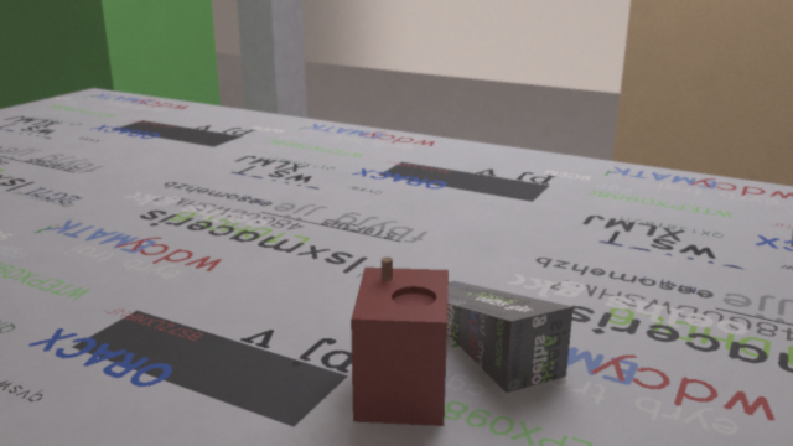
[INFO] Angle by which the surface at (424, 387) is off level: 90°
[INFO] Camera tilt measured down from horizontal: 22°
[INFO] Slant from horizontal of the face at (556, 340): 90°
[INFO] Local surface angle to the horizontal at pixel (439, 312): 0°
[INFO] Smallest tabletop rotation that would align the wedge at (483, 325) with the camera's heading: 24°
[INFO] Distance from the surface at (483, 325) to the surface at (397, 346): 3.1 inches
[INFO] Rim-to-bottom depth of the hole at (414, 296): 0.2 inches
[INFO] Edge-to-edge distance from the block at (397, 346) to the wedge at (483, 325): 0.7 inches
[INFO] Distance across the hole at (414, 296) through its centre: 1.0 inches
